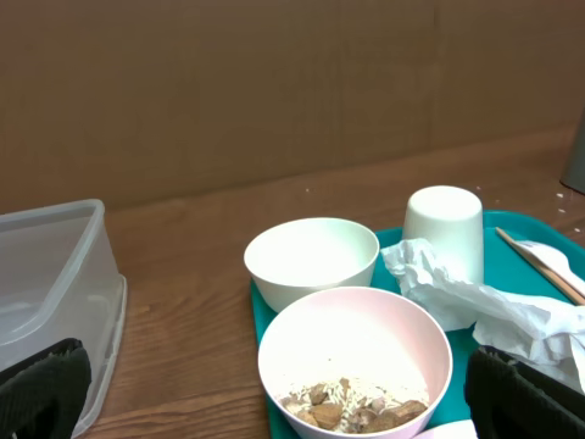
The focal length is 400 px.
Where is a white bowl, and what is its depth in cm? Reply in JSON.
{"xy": [352, 331], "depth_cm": 28.4}
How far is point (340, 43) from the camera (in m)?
0.547
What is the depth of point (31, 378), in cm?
7.4
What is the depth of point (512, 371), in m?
0.079
